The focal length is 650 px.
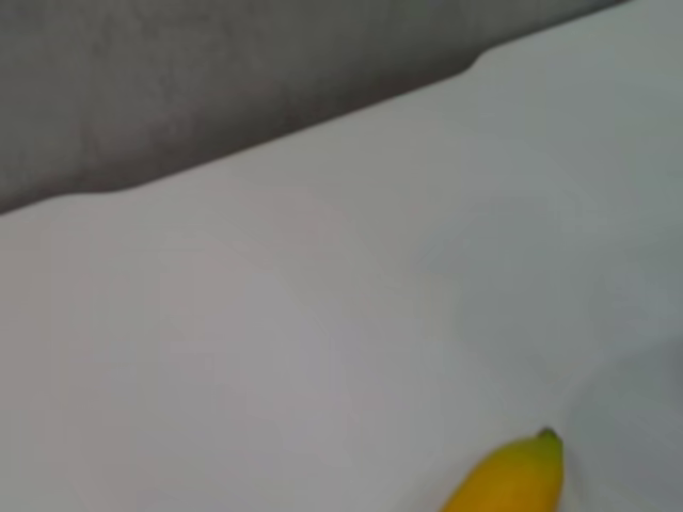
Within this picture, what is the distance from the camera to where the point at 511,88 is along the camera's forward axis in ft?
1.703

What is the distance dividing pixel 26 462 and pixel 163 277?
0.130 metres

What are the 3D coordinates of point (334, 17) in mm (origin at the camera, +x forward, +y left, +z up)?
(520, 0, 192)

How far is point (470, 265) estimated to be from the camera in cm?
38.6

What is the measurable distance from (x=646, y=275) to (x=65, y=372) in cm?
32.3

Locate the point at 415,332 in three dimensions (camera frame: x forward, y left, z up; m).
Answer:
(0.355, -0.044, -0.040)

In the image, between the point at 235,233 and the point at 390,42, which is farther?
the point at 390,42

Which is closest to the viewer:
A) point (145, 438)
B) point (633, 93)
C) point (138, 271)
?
point (145, 438)

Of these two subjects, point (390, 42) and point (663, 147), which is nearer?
point (663, 147)

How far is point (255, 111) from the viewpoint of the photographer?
1.763ft

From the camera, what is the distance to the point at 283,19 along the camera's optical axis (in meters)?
0.501

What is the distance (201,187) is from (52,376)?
0.560ft

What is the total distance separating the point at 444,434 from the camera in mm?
309

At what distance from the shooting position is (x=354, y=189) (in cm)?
45.3

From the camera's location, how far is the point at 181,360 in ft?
1.174

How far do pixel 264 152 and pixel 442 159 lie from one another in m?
0.135

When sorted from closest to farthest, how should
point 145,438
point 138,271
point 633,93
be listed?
point 145,438
point 138,271
point 633,93

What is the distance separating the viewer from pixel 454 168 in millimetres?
456

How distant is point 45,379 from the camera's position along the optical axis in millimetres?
357

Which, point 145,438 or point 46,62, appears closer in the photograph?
point 145,438

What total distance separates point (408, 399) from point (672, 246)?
7.10 inches

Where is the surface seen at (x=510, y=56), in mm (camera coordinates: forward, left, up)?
(553, -149, 171)

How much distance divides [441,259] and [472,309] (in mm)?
44
